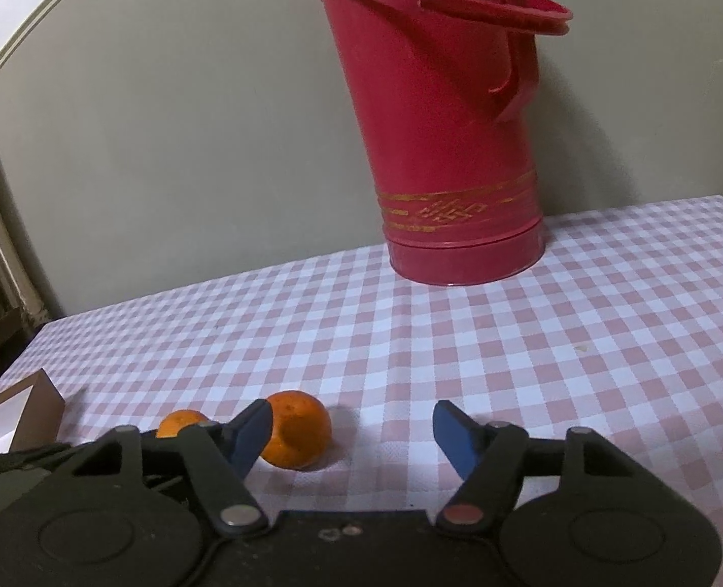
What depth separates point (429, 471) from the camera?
0.535ft

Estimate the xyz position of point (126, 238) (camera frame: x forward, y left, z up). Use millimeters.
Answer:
(498, 360, 90)

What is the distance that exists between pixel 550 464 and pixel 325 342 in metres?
0.22

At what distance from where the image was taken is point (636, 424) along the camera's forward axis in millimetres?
145

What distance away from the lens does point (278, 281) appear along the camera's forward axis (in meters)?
0.40

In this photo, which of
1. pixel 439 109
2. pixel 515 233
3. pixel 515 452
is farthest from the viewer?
pixel 515 233

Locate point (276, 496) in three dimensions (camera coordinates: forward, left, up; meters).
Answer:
(0.169, 0.043, -0.103)

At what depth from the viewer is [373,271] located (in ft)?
1.21

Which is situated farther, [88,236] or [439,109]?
[88,236]

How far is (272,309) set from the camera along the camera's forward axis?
13.82 inches

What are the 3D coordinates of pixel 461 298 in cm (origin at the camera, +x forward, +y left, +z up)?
(28.7, -7.7, -0.4)

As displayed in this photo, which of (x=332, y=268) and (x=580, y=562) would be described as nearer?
(x=580, y=562)

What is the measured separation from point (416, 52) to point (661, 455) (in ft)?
0.91

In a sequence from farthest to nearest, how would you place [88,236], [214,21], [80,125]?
1. [88,236]
2. [80,125]
3. [214,21]

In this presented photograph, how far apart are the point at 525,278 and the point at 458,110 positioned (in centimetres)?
14.2

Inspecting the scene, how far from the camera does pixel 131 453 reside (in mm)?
69

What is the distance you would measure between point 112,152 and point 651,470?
2.119ft

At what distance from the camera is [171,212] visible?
1.536 ft

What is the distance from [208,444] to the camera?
0.260 feet

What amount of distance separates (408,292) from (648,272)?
209mm

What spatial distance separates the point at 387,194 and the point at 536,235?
0.13 metres

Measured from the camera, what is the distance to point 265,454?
17.0 cm

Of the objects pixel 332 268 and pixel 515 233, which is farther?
pixel 332 268
